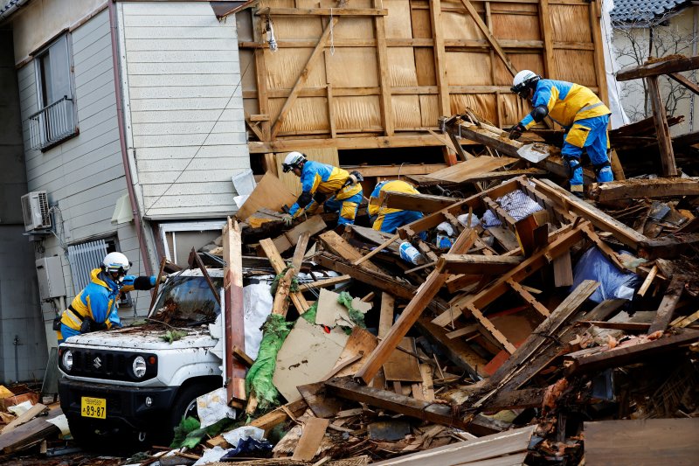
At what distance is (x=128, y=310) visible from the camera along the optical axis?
1520cm

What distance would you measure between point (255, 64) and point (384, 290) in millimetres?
6634

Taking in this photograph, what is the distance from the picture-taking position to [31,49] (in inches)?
681

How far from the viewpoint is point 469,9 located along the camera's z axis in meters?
16.9

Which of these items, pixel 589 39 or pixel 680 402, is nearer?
pixel 680 402

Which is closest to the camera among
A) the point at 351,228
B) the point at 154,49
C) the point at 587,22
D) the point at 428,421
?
the point at 428,421

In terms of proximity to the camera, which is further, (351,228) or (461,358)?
(351,228)

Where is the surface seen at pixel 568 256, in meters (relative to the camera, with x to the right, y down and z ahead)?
(2.21, 0.24, 9.39)

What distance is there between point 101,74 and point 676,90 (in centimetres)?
1523

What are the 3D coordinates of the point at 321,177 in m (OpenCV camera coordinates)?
(-0.40, -0.80, 13.45)

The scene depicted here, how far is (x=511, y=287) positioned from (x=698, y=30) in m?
17.6

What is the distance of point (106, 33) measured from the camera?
15094 millimetres

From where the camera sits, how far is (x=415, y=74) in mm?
16578

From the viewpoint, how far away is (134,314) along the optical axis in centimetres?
1497

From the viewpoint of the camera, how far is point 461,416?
24.5 ft

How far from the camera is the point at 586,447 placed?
5.75 metres

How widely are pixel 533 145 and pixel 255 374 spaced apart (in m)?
5.35

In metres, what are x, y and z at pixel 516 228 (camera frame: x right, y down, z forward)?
(1.66, -0.04, 9.19)

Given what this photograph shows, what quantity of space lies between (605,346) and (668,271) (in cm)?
189

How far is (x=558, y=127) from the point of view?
16422mm

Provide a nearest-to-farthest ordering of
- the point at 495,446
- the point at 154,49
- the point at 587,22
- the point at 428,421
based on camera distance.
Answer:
the point at 495,446, the point at 428,421, the point at 154,49, the point at 587,22

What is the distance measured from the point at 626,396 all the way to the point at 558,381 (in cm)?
68

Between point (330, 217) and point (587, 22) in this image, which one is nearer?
point (330, 217)
